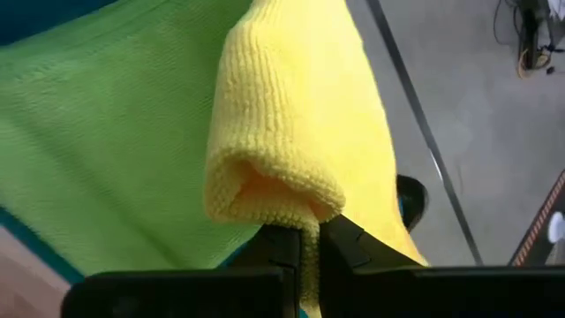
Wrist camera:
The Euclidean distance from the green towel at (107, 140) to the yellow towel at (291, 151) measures 4.3 in.
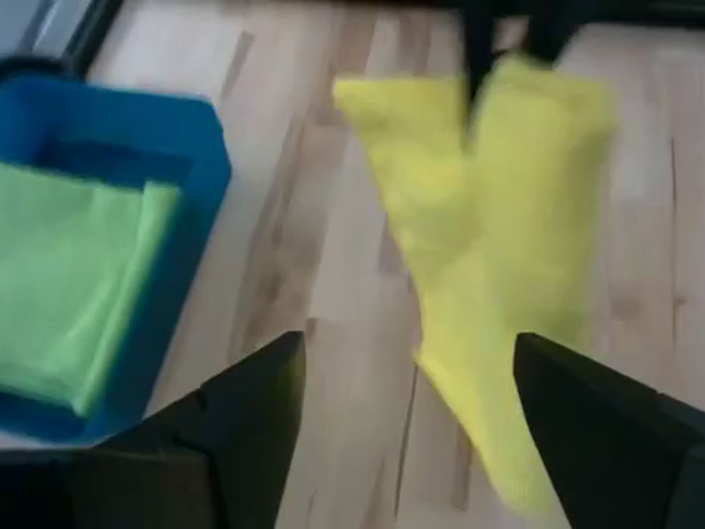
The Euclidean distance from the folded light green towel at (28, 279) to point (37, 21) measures 12.4 in.
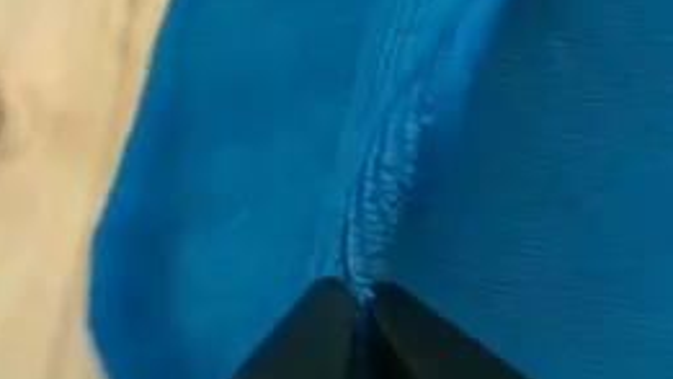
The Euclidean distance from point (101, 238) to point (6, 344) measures 1.0 in.
